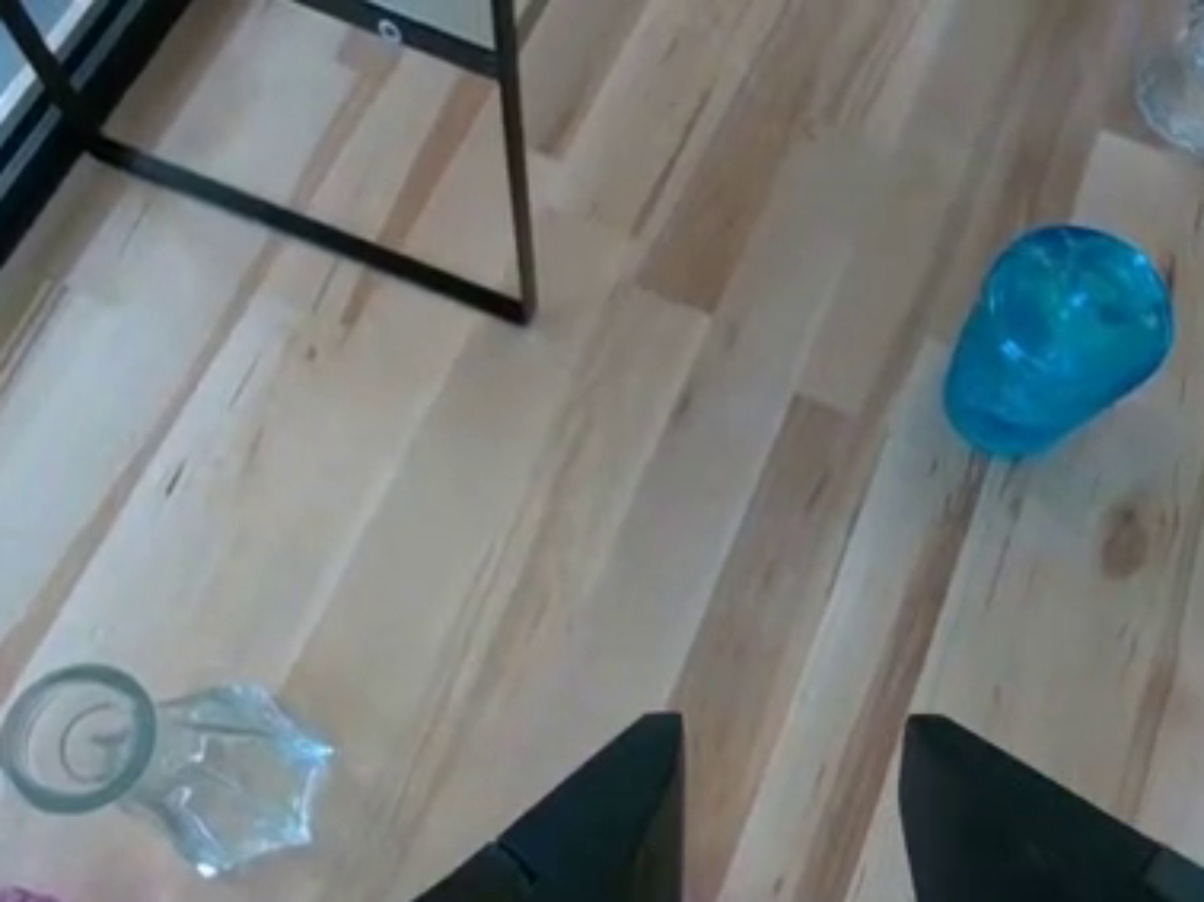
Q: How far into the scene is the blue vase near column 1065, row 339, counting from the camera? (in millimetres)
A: 364 millimeters.
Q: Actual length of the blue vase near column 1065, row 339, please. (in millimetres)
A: 95 millimeters.
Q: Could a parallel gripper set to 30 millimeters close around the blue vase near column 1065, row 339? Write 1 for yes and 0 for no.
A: 0
